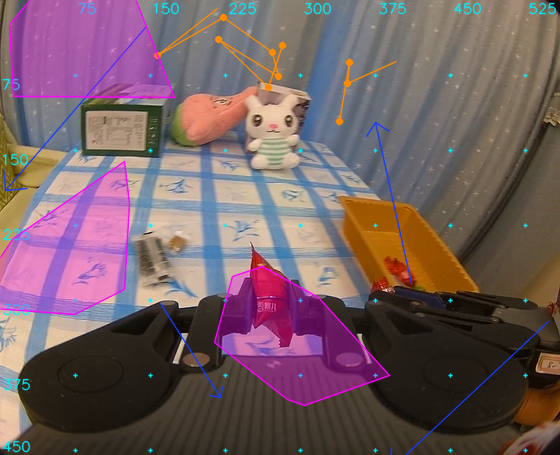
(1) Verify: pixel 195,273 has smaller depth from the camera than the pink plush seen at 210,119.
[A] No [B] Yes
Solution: B
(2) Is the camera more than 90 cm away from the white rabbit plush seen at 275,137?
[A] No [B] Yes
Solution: A
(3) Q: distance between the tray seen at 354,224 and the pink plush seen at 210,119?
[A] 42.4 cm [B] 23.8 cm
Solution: A
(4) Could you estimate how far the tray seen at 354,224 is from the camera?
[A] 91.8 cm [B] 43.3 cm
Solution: B
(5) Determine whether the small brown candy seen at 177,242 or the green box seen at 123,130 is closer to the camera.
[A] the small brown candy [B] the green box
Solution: A
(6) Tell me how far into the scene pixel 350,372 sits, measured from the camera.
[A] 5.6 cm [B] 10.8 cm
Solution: A
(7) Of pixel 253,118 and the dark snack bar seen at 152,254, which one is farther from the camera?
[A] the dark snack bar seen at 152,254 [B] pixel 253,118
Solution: B
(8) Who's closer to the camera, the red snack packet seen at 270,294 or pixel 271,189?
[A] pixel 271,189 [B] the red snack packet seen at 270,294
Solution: B
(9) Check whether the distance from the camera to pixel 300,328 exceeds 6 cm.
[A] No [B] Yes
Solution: B
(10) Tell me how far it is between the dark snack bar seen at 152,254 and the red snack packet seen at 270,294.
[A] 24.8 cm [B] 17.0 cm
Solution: A
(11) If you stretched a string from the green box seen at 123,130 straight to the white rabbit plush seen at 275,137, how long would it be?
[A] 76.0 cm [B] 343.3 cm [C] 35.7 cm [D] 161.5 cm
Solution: C
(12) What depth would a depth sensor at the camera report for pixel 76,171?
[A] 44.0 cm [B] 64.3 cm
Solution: A
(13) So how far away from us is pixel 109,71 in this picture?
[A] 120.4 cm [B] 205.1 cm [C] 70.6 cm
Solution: C
